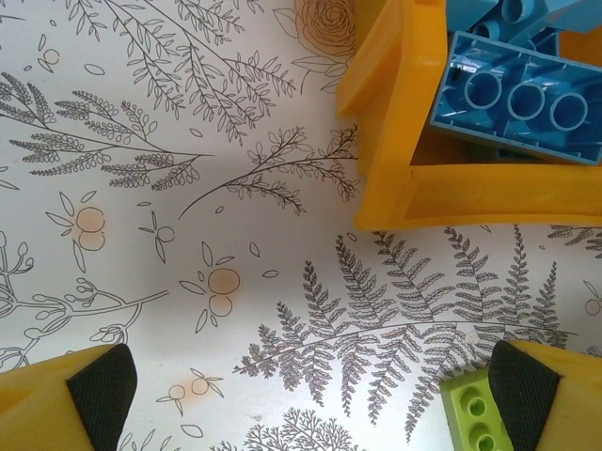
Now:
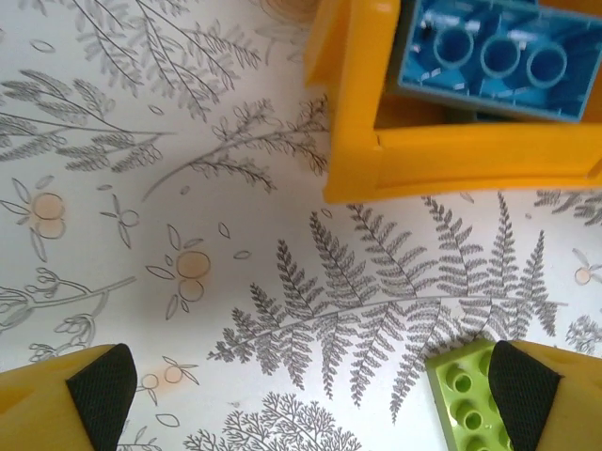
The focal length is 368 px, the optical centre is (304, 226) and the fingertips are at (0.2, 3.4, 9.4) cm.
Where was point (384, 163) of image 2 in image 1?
[414, 194]
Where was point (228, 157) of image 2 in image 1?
[261, 180]
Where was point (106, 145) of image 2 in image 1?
[148, 163]
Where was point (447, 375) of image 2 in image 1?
[461, 398]
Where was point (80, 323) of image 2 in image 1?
[114, 333]
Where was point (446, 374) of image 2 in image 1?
[460, 397]
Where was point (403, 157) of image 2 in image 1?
[433, 190]
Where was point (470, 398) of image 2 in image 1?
[483, 421]
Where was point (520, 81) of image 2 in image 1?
[543, 124]
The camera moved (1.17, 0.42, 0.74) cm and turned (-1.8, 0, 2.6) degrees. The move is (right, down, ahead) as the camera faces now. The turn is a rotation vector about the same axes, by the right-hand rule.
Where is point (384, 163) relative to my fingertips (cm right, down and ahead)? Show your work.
In image 1: (414, 194)
Lens distortion: small
Corrected for the turn = (414, 194) rotated by (1.8, 0, -2.6) degrees = (413, 177)
Disparity in x = 413 - 384 = 29 px
Pixels from centre = 413 - 304 = 109 px
Depth = (focal length * move right - pixels from centre * move ahead) / disparity = (368 * 1.17 - 109 * 0.74) / 29 = (430.56 - 80.66) / 29 = 349.9 / 29 = 12.1 cm
Right of the camera = (x - centre x) * depth / focal length = (384 - 304) * 12.1 / 368 = 2.6 cm
Down from the camera = (y - centre y) * depth / focal length = (163 - 226) * 12.1 / 368 = -2.1 cm
Offset = (right, down, depth) - fingertips = (2.6, -2.1, 12.1) - (0.2, 3.4, 9.4) = (2.4, -5.5, 2.7) cm
Between the fingers? no
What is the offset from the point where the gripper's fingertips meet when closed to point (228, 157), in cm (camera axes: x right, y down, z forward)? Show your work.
In image 1: (261, 180)
Lens distortion: small
Corrected for the turn = (261, 180) rotated by (1.8, 0, -2.6) degrees = (258, 170)
Disparity in x = 258 - 228 = 30 px
Pixels from centre = 258 - 304 = -46 px
Depth = (focal length * move right - pixels from centre * move ahead) / disparity = (368 * 1.17 - (-46) * 0.74) / 30 = (430.56 - (-34.04)) / 30 = 464.6 / 30 = 15.5 cm
Right of the camera = (x - centre x) * depth / focal length = (228 - 304) * 15.5 / 368 = -3.2 cm
Down from the camera = (y - centre y) * depth / focal length = (157 - 226) * 15.5 / 368 = -2.9 cm
Offset = (right, down, depth) - fingertips = (-3.2, -2.9, 15.5) - (0.2, 3.4, 9.4) = (-3.4, -6.3, 6.1) cm
Between the fingers? no
